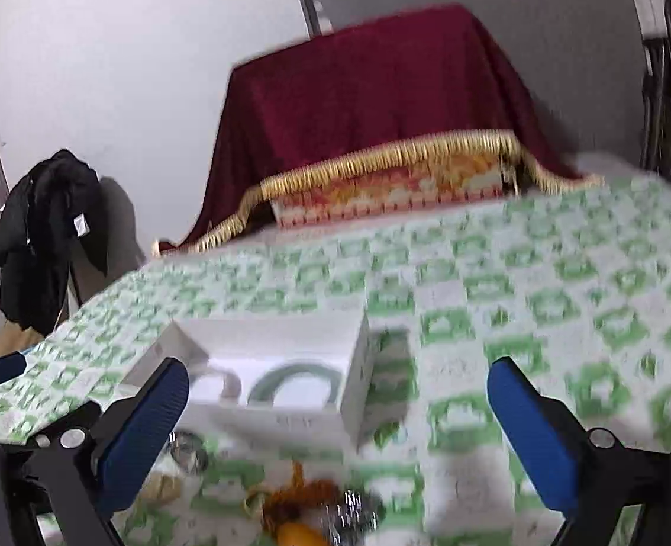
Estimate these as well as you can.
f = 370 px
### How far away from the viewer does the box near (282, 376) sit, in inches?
Its depth is about 10.8 in.

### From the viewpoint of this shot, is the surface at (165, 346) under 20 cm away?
Nope

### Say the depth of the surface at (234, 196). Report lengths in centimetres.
Estimated at 63.6 cm.

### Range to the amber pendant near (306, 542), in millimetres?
Estimated at 144 mm.

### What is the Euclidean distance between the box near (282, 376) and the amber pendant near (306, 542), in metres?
About 0.144 m, straight-line.

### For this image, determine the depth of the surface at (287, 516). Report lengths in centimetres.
The depth is 16.0 cm.

